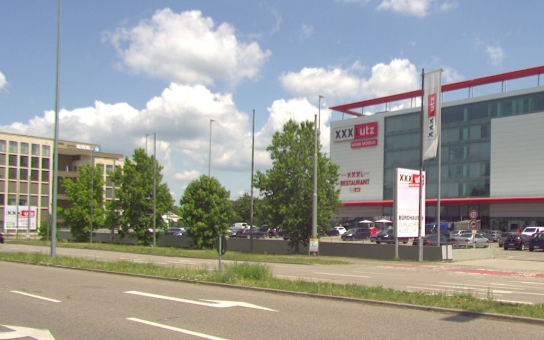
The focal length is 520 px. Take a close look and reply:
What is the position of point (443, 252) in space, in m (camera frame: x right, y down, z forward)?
(12.22, 5.72, 35.78)

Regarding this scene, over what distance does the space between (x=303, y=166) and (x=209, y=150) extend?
23.2 meters

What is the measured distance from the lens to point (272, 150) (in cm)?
4021

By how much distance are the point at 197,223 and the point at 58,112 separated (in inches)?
1000

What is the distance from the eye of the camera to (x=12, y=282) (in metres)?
16.3

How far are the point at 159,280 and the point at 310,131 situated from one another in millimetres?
26305

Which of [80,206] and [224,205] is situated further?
[80,206]

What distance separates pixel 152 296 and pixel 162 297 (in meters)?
0.23

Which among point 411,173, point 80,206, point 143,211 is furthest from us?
point 80,206

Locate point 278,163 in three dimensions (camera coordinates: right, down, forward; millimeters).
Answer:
(541, -459, 38901)

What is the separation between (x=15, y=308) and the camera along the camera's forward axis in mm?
10621

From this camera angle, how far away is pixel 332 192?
3926cm

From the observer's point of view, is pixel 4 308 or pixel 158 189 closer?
pixel 4 308

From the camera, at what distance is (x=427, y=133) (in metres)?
30.1

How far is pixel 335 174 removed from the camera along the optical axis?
3941 centimetres

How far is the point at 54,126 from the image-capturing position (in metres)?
24.8

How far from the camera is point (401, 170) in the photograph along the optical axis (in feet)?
105

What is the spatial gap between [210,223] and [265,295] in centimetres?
3749

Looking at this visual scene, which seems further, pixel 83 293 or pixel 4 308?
pixel 83 293

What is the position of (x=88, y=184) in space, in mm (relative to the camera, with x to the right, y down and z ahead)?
(-23724, 2080, 73261)

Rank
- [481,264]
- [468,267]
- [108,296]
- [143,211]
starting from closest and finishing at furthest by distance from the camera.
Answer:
[108,296], [468,267], [481,264], [143,211]

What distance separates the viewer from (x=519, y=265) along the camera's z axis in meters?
28.1

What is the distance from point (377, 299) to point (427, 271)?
16423 mm
